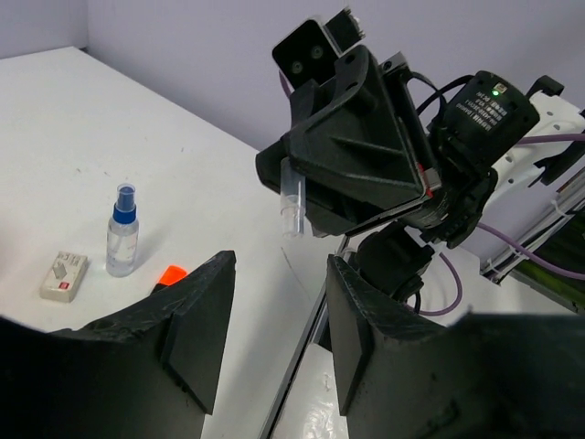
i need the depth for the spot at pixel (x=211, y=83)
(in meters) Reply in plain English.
0.743 m.

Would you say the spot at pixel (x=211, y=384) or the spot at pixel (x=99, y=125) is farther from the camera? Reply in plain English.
The spot at pixel (x=99, y=125) sits farther back.

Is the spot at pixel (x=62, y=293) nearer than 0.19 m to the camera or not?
no

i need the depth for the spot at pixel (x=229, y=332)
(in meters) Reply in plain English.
Its depth is about 0.435 m.

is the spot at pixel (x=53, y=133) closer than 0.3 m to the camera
no

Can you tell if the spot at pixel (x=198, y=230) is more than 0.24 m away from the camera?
yes

